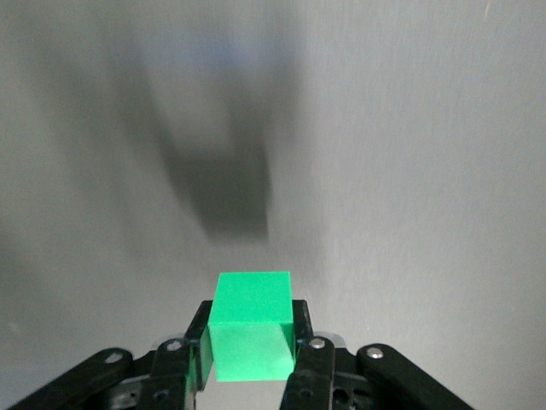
Tell me the distance from the camera to point (447,385). Answer in cm. Just the number.
=> 26.3
Estimate the distance that separates point (282,291) and point (316,73). Answer in cm. Just the number.
=> 10.1
Point (532,235) — depth? Answer in cm. Just the number.
=> 19.4
What's the camera's distance to point (105,320)? Answer in cm. Just the number.
=> 22.8
